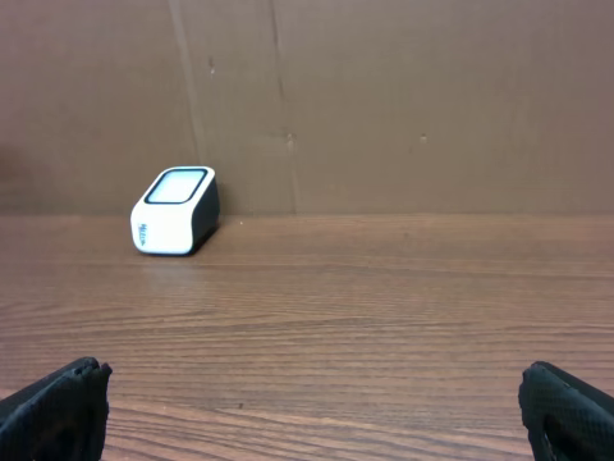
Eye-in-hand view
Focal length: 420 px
> how wide would u say the scanner is
[inches] Round it. Digits only.
5
> In this picture, how far from the camera is the scanner in inches? Round it. Digits only.
21
